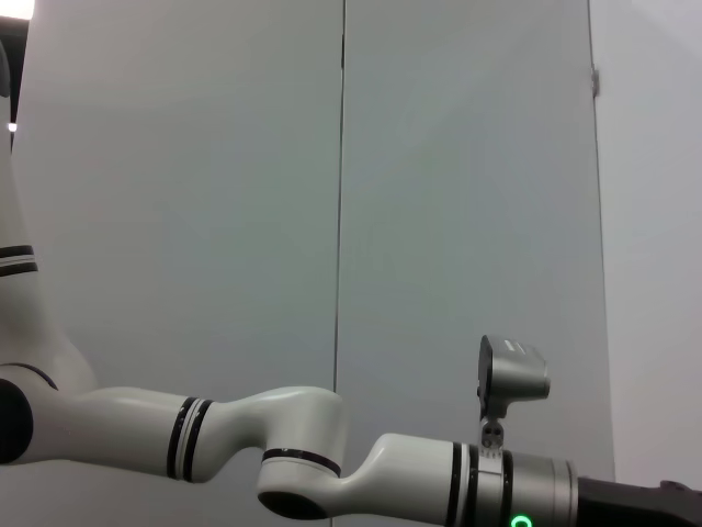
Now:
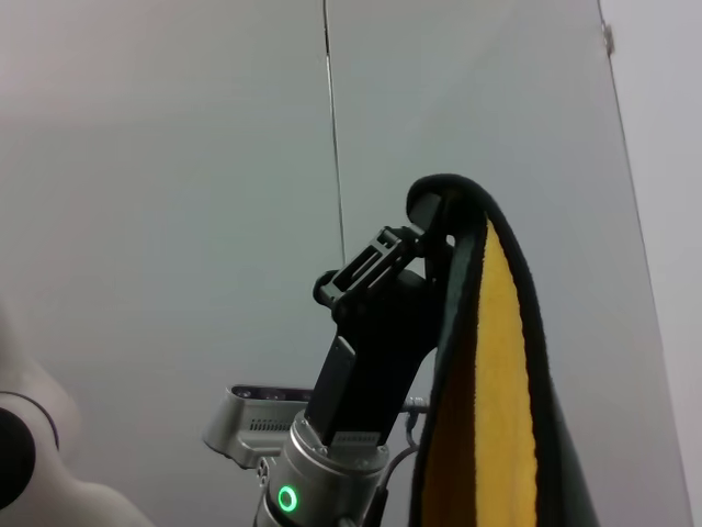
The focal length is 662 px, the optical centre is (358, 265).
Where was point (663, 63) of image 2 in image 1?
[638, 114]
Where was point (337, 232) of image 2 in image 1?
[332, 225]
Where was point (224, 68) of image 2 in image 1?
[248, 61]
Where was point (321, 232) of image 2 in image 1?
[318, 223]
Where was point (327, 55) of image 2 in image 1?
[343, 61]
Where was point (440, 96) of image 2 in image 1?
[439, 113]
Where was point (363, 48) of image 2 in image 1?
[376, 60]
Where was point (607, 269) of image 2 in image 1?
[563, 289]
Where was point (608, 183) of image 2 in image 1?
[575, 213]
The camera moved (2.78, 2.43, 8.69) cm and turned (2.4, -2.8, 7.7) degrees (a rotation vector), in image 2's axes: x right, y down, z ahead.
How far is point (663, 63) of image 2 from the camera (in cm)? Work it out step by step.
In image 1: (638, 114)
Lens distortion: small
Corrected for the turn = (638, 114) rotated by (-2.4, 2.8, -7.7) degrees = (652, 101)
Parallax in y = 101 − 63 = 38 px
Pixels from centre = 101 − 265 = -164 px
Depth = (focal length × move down − pixels from centre × move ahead) / parallax = (662 × 2.43 − (-164) × 8.69) / 38 = (1608.66 − (-1425.16)) / 38 = 3033.82 / 38 = 79.8 cm
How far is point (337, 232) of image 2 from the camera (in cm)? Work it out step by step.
In image 1: (332, 225)
Lens distortion: small
Corrected for the turn = (332, 225) rotated by (-2.4, 2.8, -7.7) degrees = (361, 254)
Parallax in x = 361 − 337 = 24 px
Pixels from centre = 361 − 358 = 3 px
Depth = (focal length × move right − pixels from centre × move ahead) / parallax = (662 × 2.78 − 3 × 8.69) / 24 = (1840.36 − 26.07) / 24 = 1814.29 / 24 = 75.6 cm
